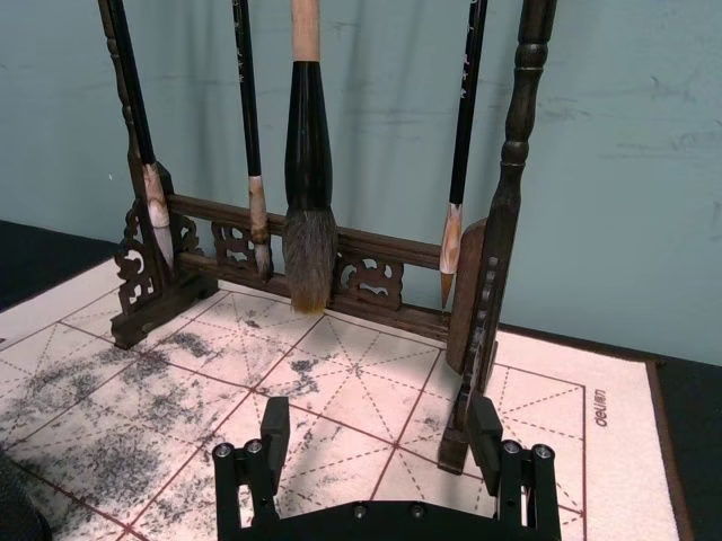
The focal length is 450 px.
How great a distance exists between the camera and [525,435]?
0.26 metres

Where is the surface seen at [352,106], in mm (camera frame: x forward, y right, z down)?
(343, -4, -127)

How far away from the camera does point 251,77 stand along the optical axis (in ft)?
0.77

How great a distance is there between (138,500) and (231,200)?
27.5 centimetres

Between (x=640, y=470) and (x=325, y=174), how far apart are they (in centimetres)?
23.1

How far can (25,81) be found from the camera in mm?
454

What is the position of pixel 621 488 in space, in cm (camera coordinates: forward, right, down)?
(22.7, 13.5, 11.3)

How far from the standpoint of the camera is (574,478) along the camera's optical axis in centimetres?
23.2

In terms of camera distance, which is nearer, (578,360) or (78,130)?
(578,360)

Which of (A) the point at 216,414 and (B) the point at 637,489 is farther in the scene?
(A) the point at 216,414

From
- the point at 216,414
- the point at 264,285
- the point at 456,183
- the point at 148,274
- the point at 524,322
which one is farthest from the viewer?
the point at 524,322

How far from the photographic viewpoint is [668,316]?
324 millimetres

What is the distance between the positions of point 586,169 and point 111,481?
34.7cm

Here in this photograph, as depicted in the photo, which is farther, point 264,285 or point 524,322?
point 524,322

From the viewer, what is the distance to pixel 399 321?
268 millimetres

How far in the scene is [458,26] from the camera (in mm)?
294

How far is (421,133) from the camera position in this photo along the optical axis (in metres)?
0.33

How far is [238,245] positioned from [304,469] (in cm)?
15.2

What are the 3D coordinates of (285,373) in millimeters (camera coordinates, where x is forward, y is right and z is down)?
(304, -49, 71)

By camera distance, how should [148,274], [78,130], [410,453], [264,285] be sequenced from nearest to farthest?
[410,453]
[264,285]
[148,274]
[78,130]

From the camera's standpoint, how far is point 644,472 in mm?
235

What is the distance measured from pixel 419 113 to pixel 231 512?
11.31 inches

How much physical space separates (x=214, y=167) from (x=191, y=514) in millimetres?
299
